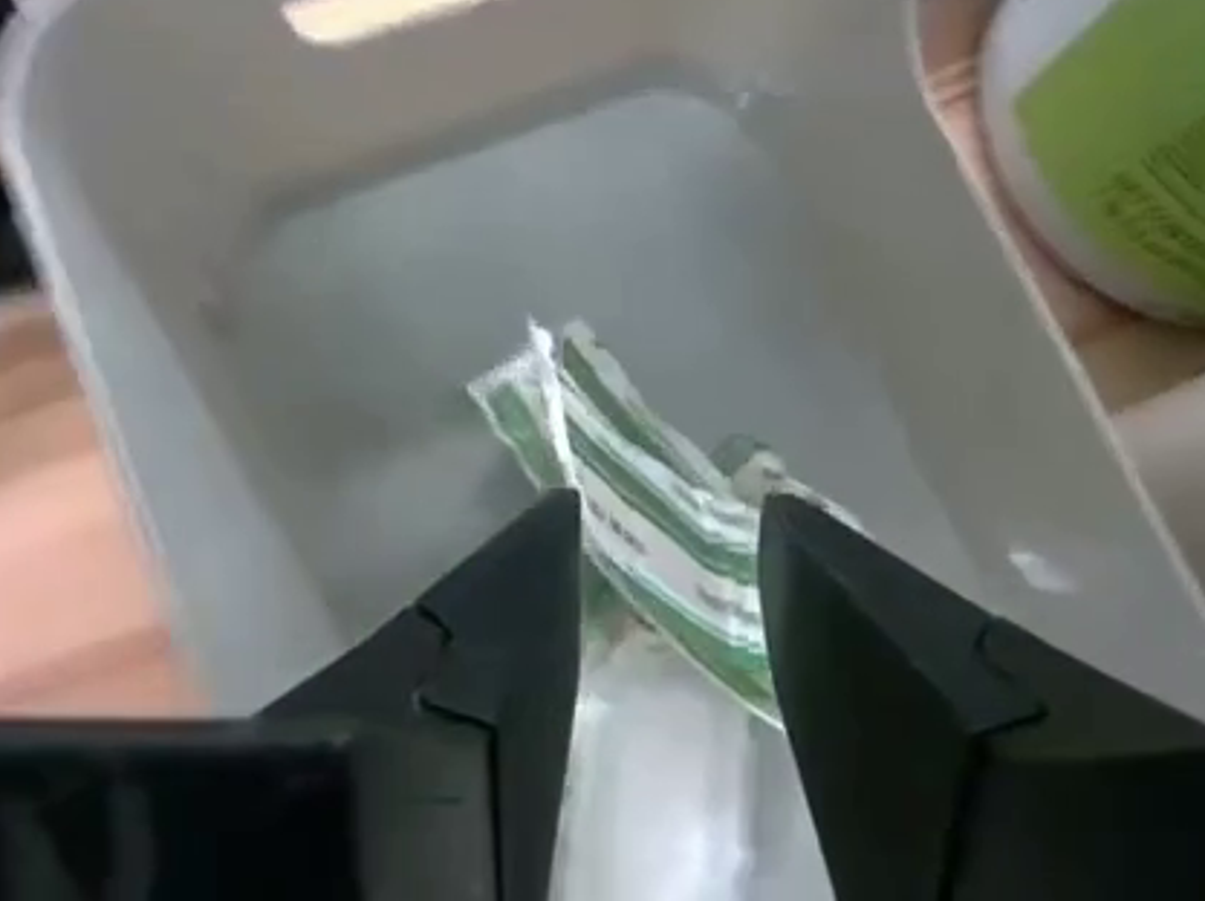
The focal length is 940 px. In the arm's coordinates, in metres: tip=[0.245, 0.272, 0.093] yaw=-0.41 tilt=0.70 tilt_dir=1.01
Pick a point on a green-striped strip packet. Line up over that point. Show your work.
Green-striped strip packet: at (642, 512)
Going straight down, the gripper lands at: (607, 608)
Offset right in the image: about 0.006 m
Offset up in the image: about 0.016 m
Image right, in the arm's axes = (cos(yaw), sin(yaw)) = (cos(-0.41), sin(-0.41)) = (0.917, -0.399)
Image up, in the arm's axes = (-sin(yaw), cos(yaw)) = (0.399, 0.917)
Move = offset right * image right + offset up * image up = 0.006 * (0.917, -0.399) + 0.016 * (0.399, 0.917) = (0.012, 0.012) m
Goal = tip + move = (0.245, 0.272) + (0.012, 0.012) = (0.257, 0.284) m
Length of the move = sqrt(0.012^2 + 0.012^2) = 0.017 m
Lined up before the move (within 0.02 m)? 0.017 < 0.02, so yes
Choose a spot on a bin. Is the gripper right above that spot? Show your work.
Bin: at (212, 177)
Going straight down, the gripper lands at: (607, 608)
Offset right in the image: about -0.072 m
Offset up in the image: about 0.069 m
Image right, in the arm's axes = (cos(yaw), sin(yaw)) = (cos(-0.41), sin(-0.41)) = (0.917, -0.399)
Image up, in the arm's axes = (-sin(yaw), cos(yaw)) = (0.399, 0.917)
Move = offset right * image right + offset up * image up = -0.072 * (0.917, -0.399) + 0.069 * (0.399, 0.917) = (-0.038, 0.092) m
Goal = tip + move = (0.245, 0.272) + (-0.038, 0.092) = (0.207, 0.364) m
Length of the move = sqrt((-0.038)^2 + 0.092^2) = 0.100 m
Lined up (within 0.02 m)? 0.100 >= 0.02, so no
